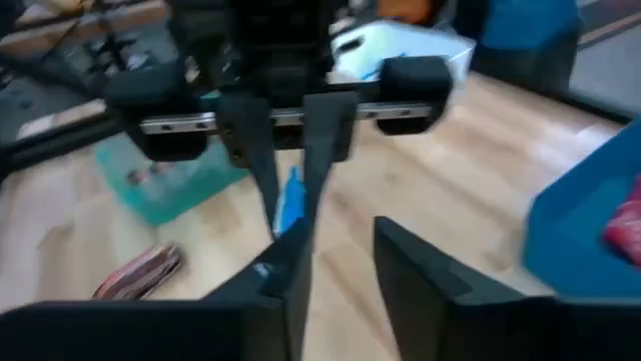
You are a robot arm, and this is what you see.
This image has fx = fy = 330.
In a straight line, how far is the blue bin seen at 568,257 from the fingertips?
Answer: Around 20.8 cm, I'd say.
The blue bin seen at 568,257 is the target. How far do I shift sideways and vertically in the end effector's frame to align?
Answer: Go 16.6 cm to the right and 7.7 cm down.
